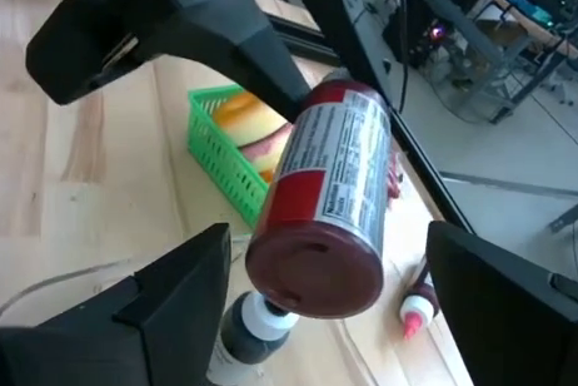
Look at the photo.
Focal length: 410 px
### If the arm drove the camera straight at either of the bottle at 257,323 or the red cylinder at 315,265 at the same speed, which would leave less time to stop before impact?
the red cylinder

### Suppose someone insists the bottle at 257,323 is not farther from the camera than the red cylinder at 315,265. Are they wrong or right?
wrong

